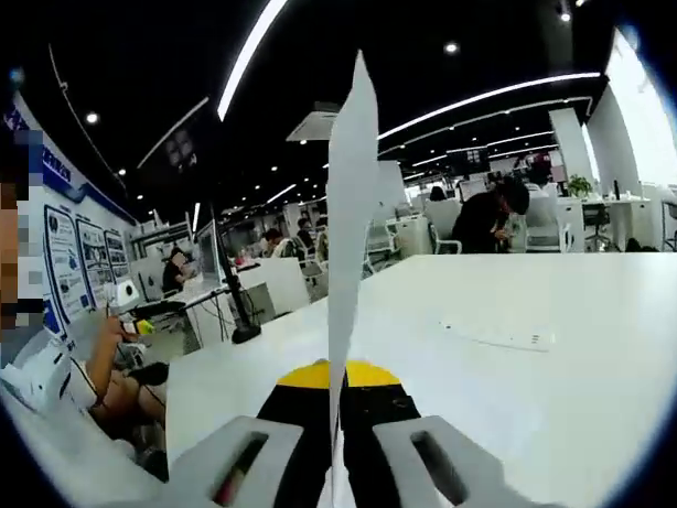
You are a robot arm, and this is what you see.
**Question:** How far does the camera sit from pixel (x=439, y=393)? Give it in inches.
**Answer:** Approx. 10.7 inches.

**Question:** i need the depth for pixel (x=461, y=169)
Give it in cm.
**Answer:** Approx. 247.2 centimetres.

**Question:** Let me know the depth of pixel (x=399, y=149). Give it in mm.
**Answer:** Approx. 5526 millimetres.

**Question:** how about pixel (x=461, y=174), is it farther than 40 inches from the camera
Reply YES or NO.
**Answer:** YES.

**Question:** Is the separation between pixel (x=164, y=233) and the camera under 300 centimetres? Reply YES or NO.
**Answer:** NO.

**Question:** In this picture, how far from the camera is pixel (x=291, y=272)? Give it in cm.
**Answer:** Approx. 228.9 centimetres.

